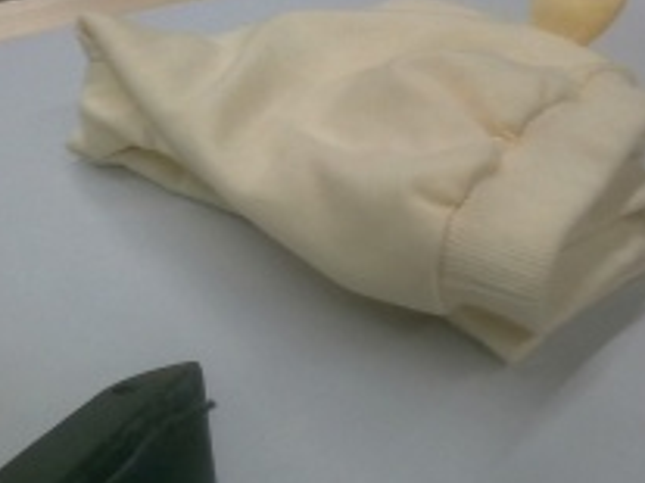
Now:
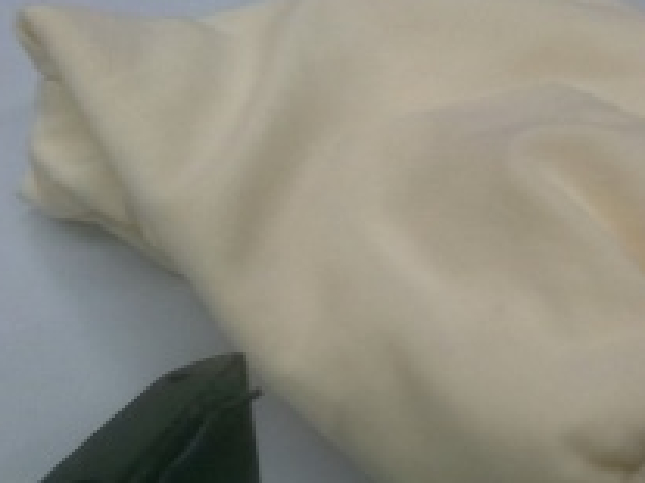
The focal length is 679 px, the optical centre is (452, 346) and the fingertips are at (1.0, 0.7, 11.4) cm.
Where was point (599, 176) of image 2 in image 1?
[448, 73]
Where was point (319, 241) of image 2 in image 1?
[274, 132]
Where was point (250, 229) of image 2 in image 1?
[229, 126]
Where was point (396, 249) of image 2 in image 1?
[323, 130]
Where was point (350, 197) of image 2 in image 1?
[297, 115]
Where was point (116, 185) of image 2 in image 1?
[139, 115]
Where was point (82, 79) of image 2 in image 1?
[118, 50]
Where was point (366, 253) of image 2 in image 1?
[304, 133]
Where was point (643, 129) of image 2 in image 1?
[480, 51]
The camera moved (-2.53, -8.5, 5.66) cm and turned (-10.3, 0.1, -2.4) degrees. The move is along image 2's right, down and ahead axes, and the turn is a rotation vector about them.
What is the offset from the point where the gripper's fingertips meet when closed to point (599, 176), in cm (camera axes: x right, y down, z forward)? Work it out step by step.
In image 1: (448, 73)
Lens distortion: small
Corrected for the turn = (448, 73) rotated by (10.3, -0.1, 2.4) degrees = (462, -82)
Shift in y = -82 − 176 = -258 px
Pixels from centre = -82 − 346 = -428 px
Depth = (focal length × move down − pixels from centre × move ahead) ÷ shift = (679 × (-8.5) − (-428) × 5.66) ÷ (-258) = (-5771.5 − (-2422.48)) ÷ (-258) = -3349.02 ÷ (-258) = 13.0 cm
Right of the camera = (x − centre x) × depth ÷ focal length = (599 − 452) × 13.0 ÷ 679 = 2.8 cm
Down from the camera = (y − centre y) × depth ÷ focal length = (176 − 346) × 13.0 ÷ 679 = -3.3 cm
From the fingertips = (right, down, depth) − fingertips = (2.8, -3.3, 13.0) − (1.0, 0.7, 11.4) = (1.8, -4.0, 1.6) cm
Between the fingers? no
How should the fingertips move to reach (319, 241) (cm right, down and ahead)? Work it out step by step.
In image 1: (274, 132)
Lens distortion: small
Corrected for the turn = (274, 132) rotated by (10.3, -0.1, 2.4) degrees = (271, -20)
Shift in y = -20 − 241 = -261 px
Pixels from centre = -20 − 346 = -366 px
Depth = (focal length × move down − pixels from centre × move ahead) ÷ shift = (679 × (-8.5) − (-366) × 5.66) ÷ (-261) = (-5771.5 − (-2071.56)) ÷ (-261) = -3699.94 ÷ (-261) = 14.2 cm
Right of the camera = (x − centre x) × depth ÷ focal length = (319 − 452) × 14.2 ÷ 679 = -2.8 cm
Down from the camera = (y − centre y) × depth ÷ focal length = (241 − 346) × 14.2 ÷ 679 = -2.2 cm
From the fingertips = (right, down, depth) − fingertips = (-2.8, -2.2, 14.2) − (1.0, 0.7, 11.4) = (-3.8, -2.9, 2.8) cm
Between the fingers? no
